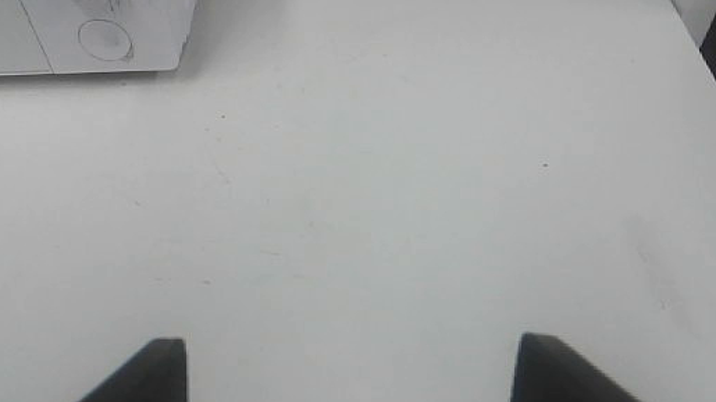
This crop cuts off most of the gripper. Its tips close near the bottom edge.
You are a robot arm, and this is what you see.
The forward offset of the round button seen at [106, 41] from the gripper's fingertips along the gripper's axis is 40.8 cm.
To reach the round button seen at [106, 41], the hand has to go left.
